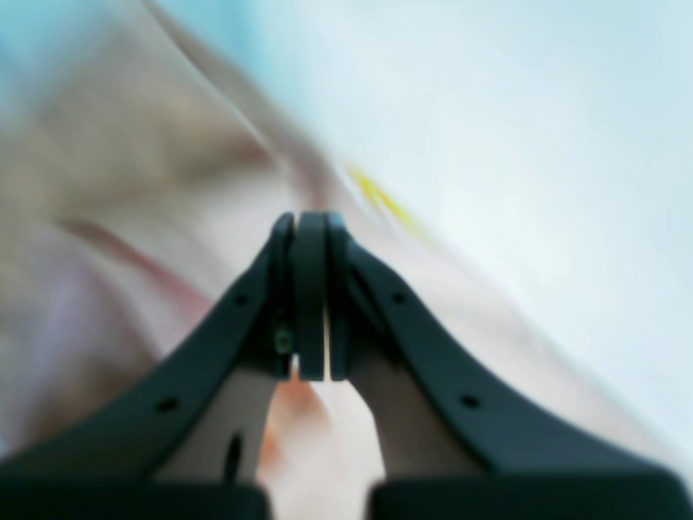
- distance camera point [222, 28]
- 20.6 centimetres
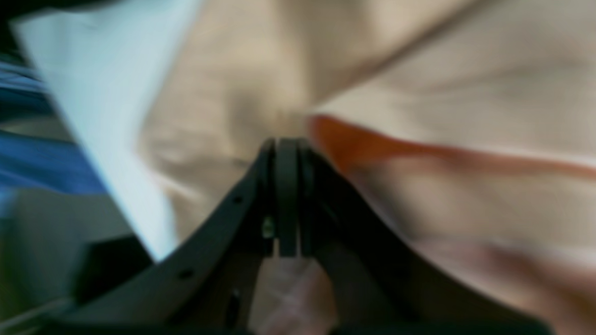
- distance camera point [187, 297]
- 5.1 centimetres
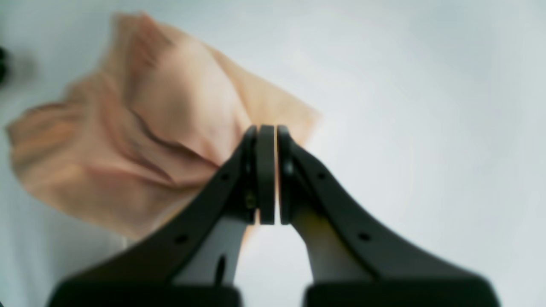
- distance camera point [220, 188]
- 7.8 centimetres
